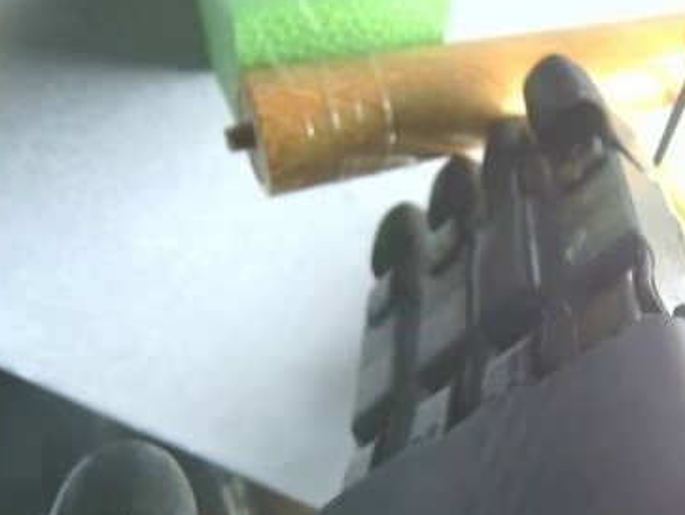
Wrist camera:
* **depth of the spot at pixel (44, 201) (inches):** 10.5
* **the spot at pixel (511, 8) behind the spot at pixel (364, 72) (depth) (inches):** 4.0
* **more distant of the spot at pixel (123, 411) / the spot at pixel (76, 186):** spot at pixel (123, 411)
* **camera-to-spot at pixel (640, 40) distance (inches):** 7.2
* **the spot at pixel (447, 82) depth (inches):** 6.8
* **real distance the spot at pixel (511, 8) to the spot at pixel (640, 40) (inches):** 3.9
